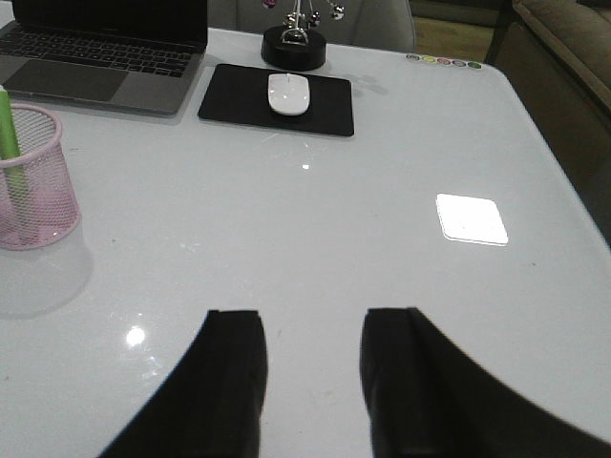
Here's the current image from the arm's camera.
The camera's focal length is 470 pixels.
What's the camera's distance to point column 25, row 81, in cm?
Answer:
It's roughly 61.0 cm from the lens.
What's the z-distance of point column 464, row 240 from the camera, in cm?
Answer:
The depth is 50.2 cm.
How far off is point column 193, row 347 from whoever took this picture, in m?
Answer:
I'd estimate 0.095 m.
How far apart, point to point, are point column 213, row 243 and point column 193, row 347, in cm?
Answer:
Roughly 36.8 cm.
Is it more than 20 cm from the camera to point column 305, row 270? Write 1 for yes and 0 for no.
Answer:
1
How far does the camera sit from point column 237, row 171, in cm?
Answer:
I'd say 54.3 cm.
